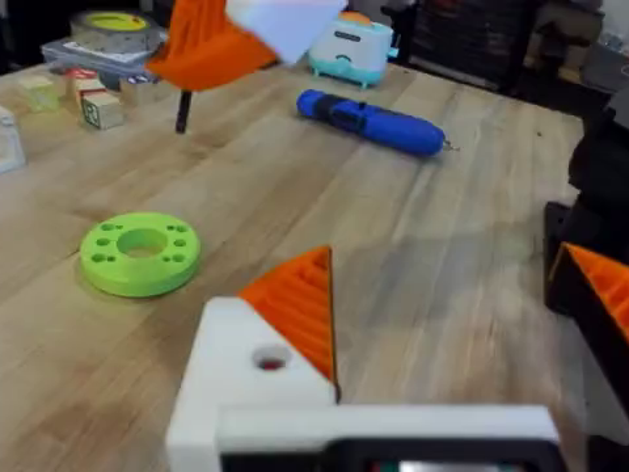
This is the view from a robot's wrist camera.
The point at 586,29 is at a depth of 152.6 cm.
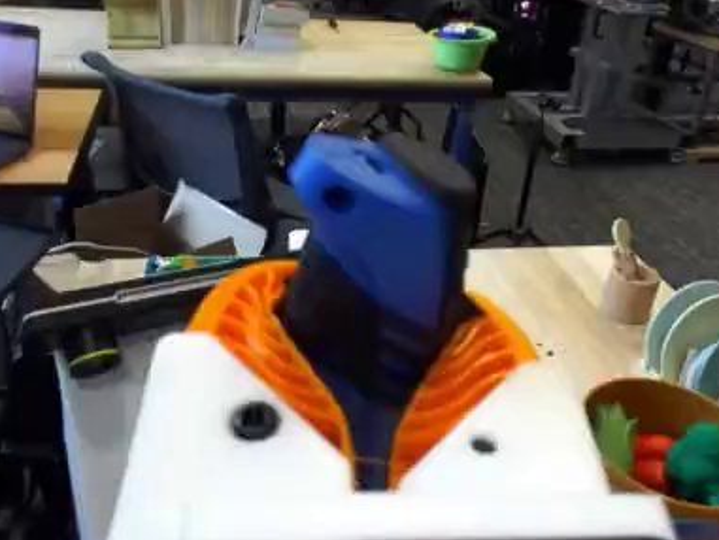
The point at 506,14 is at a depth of 443.5 cm.
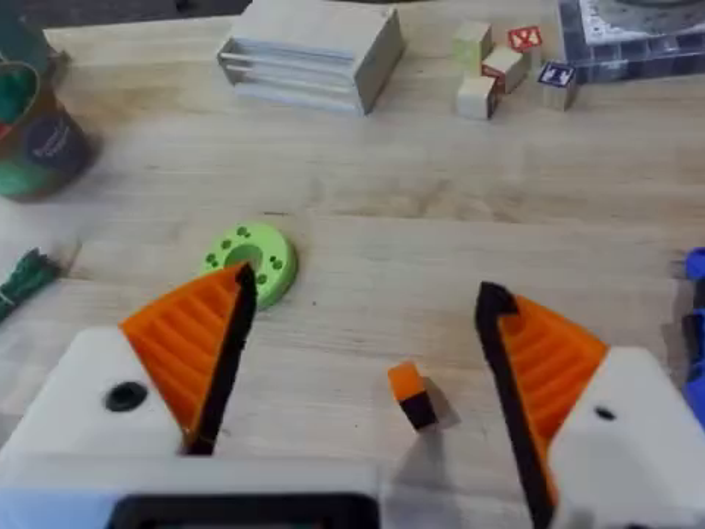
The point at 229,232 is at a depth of 51.0 cm.
